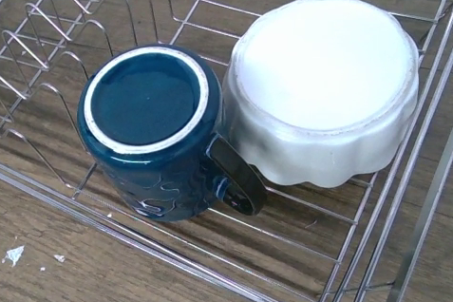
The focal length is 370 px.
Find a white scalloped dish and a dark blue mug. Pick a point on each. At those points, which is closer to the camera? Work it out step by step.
White scalloped dish: pixel (322, 76), depth ≈ 23.3 cm
Dark blue mug: pixel (151, 125), depth ≈ 19.9 cm
Comparison: 19.9 < 23.3
Closer: dark blue mug
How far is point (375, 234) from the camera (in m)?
0.262
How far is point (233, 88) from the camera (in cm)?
25.0
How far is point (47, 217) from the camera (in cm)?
32.0
